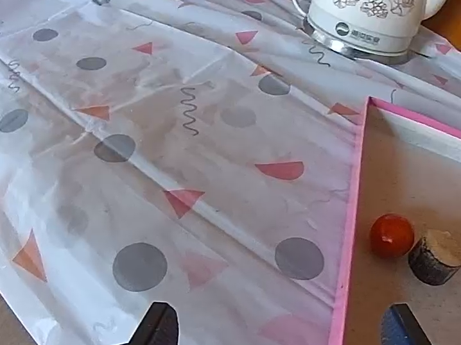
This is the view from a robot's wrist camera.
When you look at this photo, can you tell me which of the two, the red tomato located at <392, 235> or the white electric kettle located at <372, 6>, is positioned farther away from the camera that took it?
The white electric kettle is further.
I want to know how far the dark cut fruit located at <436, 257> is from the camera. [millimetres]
The camera is 227mm from the dark cut fruit located at <436, 257>.
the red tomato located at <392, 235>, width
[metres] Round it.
It measures about 0.03m.
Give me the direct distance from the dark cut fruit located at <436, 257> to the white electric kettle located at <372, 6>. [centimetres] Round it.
Roughly 33cm in a straight line.
